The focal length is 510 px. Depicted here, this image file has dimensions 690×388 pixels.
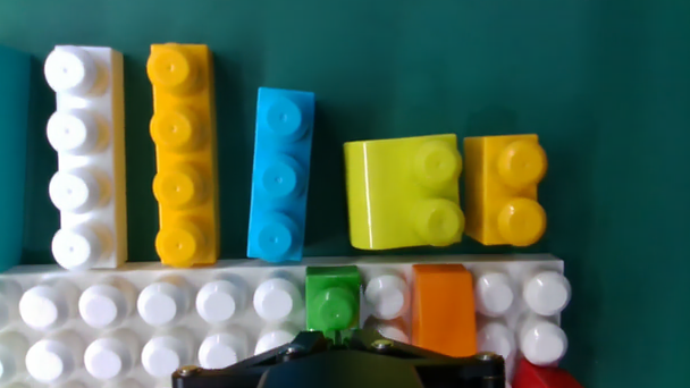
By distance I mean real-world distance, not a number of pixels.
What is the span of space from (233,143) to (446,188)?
0.136m

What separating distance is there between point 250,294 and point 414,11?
20.1 cm

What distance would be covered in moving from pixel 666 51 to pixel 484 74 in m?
0.122

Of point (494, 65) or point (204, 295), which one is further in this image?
point (494, 65)

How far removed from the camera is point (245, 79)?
1.052ft

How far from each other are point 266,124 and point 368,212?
0.078 meters

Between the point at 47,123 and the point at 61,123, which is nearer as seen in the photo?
the point at 61,123

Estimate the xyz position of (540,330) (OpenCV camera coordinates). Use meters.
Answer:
(0.117, 0.082, 0.307)

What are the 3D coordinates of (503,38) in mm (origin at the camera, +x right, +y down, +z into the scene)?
(100, -99, 328)

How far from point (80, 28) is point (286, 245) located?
0.184 m

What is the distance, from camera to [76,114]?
0.282 m

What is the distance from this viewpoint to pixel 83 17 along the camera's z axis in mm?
311

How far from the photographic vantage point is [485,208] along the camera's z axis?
0.299m

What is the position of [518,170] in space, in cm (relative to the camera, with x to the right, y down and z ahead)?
(9.4, -1.3, 28.0)

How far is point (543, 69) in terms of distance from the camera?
1.088 feet

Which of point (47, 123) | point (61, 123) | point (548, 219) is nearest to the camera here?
point (61, 123)

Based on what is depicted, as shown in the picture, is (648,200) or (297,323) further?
(648,200)

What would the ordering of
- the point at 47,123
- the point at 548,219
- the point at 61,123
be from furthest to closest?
1. the point at 548,219
2. the point at 47,123
3. the point at 61,123

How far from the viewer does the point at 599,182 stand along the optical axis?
1.124 feet

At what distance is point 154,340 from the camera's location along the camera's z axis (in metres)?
0.297

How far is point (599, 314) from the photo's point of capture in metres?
0.353

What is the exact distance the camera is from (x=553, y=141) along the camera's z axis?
0.337m

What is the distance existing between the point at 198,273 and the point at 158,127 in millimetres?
88
